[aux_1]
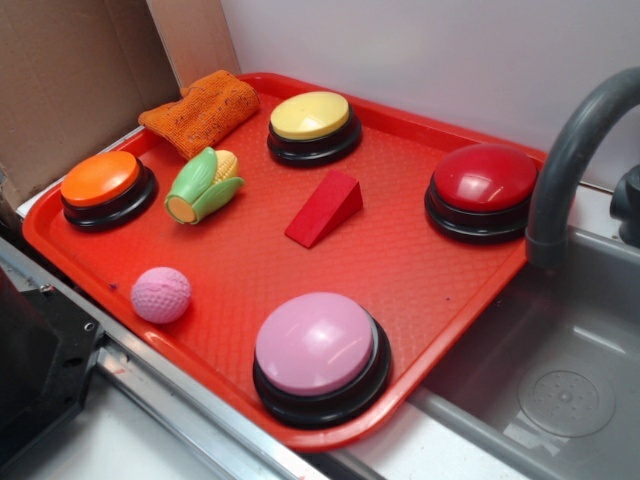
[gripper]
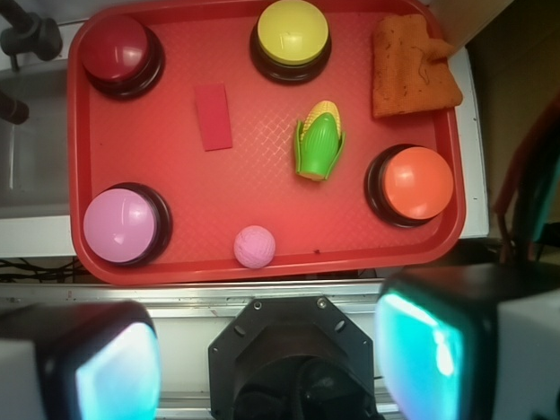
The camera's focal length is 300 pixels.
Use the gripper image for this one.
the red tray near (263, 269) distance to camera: 0.29 m
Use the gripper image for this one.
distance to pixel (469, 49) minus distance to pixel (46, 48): 0.06 m
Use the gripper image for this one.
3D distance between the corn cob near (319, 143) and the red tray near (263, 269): 0.13 m
